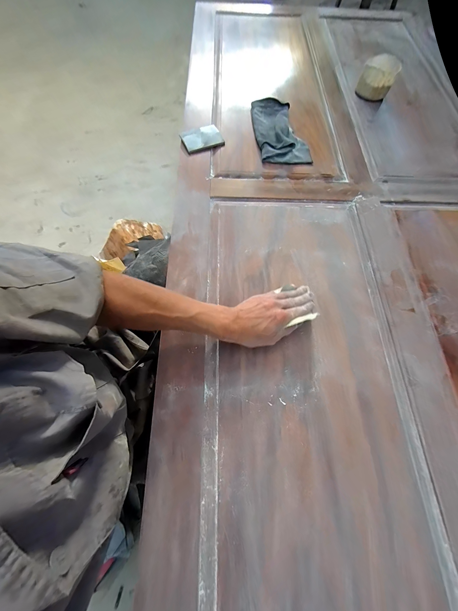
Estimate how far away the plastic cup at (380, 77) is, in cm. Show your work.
Edges: (390, 54), (364, 99)
Actual size ≈ 15.1 cm
Size in the image = √((390 - 364)² + (99 - 54)²) = 52 px
Focal length ≈ 220 px
Distance = focal length × actual size / size in the image = 220 × 15.1 / 52 = 63.9 cm
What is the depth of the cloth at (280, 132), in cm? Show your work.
Edges: (269, 97), (288, 164)
Actual size ≈ 18.6 cm
Size in the image = √((288 - 269)² + (164 - 97)²) = 70 px
Distance = focal length × actual size / size in the image = 220 × 18.6 / 70 = 58.5 cm
